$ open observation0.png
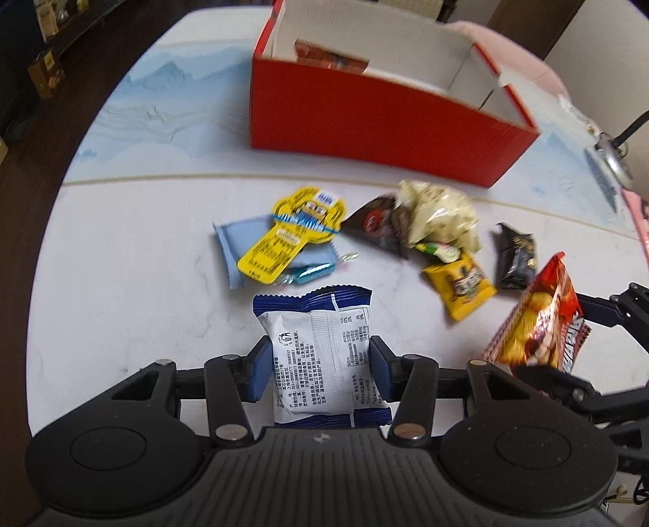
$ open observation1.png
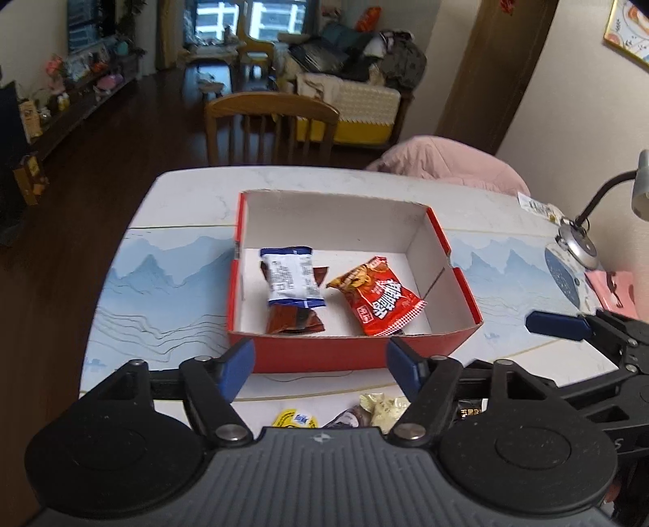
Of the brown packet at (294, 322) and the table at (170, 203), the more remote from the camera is the table.
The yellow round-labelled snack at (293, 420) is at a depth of 308 millimetres.
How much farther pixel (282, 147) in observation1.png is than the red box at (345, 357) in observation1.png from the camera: 1903 millimetres.
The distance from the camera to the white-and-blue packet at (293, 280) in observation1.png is 345 millimetres.
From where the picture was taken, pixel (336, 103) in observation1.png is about 1801 millimetres away.
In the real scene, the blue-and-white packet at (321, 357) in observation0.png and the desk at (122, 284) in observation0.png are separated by 178 millimetres, point to point.
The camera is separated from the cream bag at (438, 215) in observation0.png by 239 millimetres.
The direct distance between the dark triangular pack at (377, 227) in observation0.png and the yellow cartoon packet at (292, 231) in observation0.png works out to 71 millimetres.
